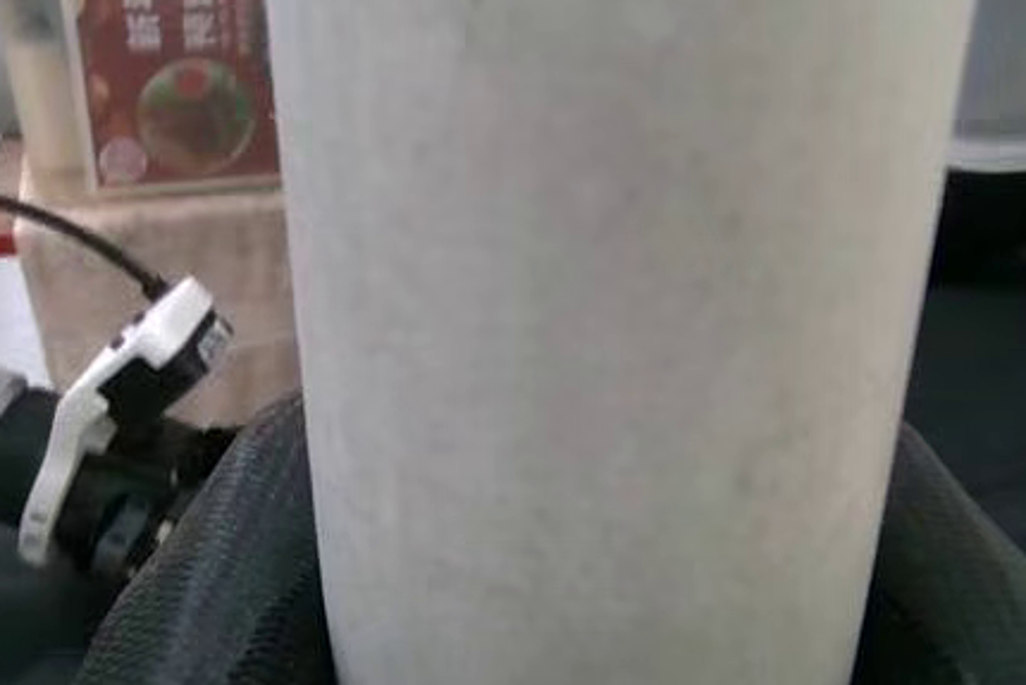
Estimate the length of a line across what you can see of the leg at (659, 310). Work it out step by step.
True size ≈ 3.7 cm
Endpoints: (297, 310), (919, 310)
Size in the image = 919 − 297 = 622 px
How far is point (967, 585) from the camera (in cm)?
6.2
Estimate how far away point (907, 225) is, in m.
0.06
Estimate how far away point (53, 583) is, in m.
0.34
